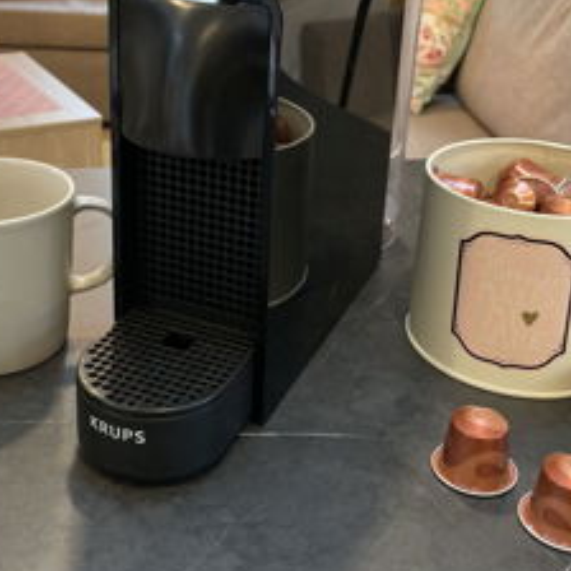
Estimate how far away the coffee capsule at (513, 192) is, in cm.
69.9
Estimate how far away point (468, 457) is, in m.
0.61
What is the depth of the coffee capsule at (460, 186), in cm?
72.8
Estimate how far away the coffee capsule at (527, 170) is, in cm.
75.4
